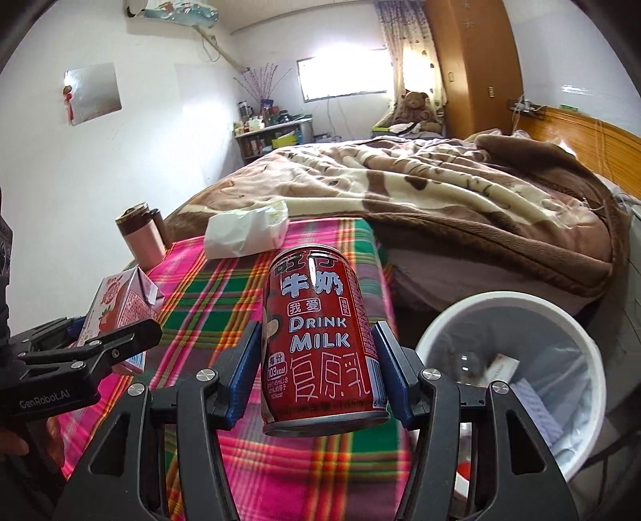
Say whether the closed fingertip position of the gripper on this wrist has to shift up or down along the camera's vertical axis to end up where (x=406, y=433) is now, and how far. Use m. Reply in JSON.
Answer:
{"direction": "down", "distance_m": 0.094}

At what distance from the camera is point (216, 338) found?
0.888 ft

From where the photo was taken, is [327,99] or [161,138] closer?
[161,138]

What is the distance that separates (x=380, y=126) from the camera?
2077 millimetres

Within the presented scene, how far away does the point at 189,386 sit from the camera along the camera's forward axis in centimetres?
6.7

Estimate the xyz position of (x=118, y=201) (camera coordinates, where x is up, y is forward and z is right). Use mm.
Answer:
(377, 1070, -1142)

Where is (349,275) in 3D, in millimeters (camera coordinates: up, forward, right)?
(-4, 117, 17)

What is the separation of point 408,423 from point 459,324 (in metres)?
0.219

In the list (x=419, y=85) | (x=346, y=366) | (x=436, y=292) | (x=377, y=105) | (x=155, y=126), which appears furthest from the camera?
(x=377, y=105)

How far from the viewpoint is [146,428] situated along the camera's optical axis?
49 mm

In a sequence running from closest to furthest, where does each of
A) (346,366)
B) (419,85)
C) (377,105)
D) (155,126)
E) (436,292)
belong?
1. (346,366)
2. (436,292)
3. (155,126)
4. (419,85)
5. (377,105)

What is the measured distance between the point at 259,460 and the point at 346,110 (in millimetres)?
2758

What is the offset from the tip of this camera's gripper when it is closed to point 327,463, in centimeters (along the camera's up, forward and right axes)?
(-11.1, 1.3, 0.9)

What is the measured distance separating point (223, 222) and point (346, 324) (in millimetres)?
371

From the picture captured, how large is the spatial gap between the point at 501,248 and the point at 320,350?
0.496m

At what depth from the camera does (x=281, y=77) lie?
2.085 m

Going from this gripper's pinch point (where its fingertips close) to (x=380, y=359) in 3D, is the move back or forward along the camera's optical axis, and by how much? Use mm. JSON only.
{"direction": "back", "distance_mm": 36}

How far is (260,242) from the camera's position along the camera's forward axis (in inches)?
14.98

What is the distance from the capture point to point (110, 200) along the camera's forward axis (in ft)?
3.312

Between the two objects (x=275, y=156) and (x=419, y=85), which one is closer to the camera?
(x=275, y=156)

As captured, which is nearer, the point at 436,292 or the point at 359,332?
the point at 359,332

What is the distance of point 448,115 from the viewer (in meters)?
1.834

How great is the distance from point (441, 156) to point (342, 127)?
6.074ft

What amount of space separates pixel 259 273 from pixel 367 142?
1457 millimetres

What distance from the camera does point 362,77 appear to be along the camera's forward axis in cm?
195.4

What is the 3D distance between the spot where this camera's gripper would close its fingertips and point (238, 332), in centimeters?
17.4

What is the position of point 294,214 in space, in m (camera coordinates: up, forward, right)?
(0.137, 0.641, -0.051)
